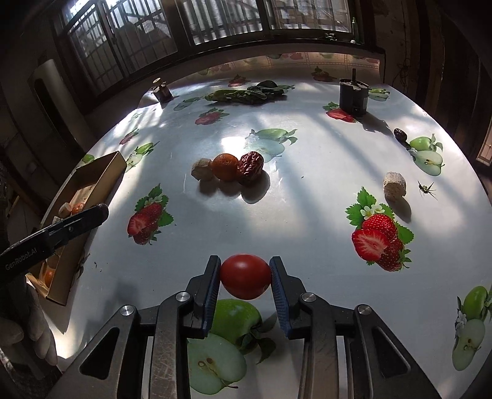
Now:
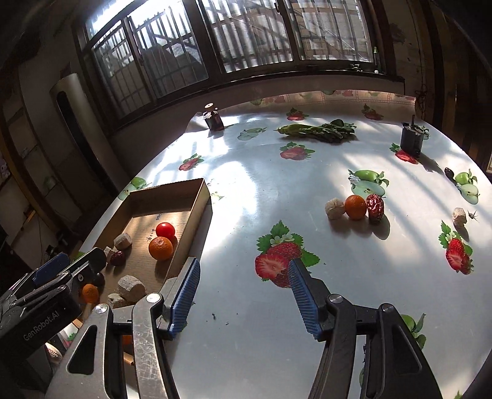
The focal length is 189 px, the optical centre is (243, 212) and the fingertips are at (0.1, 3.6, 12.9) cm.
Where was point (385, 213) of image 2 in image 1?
[270, 173]
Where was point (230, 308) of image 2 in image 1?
[105, 258]
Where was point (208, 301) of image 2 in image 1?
[95, 252]
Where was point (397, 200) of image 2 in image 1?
[297, 159]
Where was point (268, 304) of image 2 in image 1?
[125, 256]
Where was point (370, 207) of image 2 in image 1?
[239, 166]
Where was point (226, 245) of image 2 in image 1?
[118, 207]
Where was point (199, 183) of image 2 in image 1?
[113, 156]
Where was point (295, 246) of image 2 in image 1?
[160, 207]
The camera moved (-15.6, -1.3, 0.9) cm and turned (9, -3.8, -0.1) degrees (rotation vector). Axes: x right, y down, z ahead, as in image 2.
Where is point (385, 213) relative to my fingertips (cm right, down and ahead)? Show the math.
In image 1: (270, 173)
Lens distortion: too large to triangulate
Depth ≈ 21.5 cm
Right of the camera ≈ 20.5 cm
Down from the camera ≈ 0.1 cm
From the fingertips = (right, down, depth) − fingertips = (20.5, 0.1, 21.5) − (0.1, 3.6, 12.9) = (20.4, -3.5, 8.6) cm
Would the fingertips close on that exact spot? no
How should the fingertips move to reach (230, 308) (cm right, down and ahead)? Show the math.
In image 1: (105, 258)
Lens distortion: too large to triangulate
Depth ≈ 18.7 cm
Right of the camera ≈ -1.3 cm
Down from the camera ≈ 10.5 cm
From the fingertips = (right, down, depth) − fingertips = (-1.3, 10.5, 18.7) − (0.1, 3.6, 12.9) = (-1.4, 6.9, 5.8) cm
Would the fingertips close on that exact spot? no
